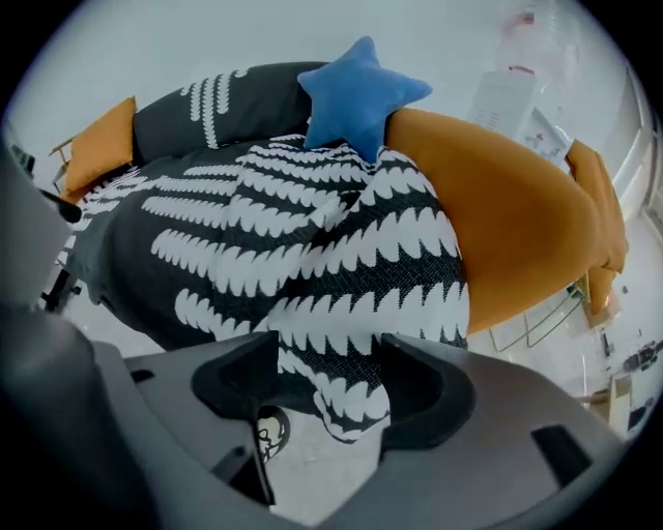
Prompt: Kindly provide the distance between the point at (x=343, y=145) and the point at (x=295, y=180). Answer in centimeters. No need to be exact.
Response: 21 centimeters

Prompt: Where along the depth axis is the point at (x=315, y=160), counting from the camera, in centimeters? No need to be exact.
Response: 26 centimeters

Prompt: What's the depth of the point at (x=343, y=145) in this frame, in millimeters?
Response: 339 millimeters

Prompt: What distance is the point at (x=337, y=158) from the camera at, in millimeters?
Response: 269 millimeters

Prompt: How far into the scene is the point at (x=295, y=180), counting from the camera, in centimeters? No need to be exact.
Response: 23 centimeters

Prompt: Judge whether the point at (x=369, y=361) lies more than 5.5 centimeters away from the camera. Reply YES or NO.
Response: YES

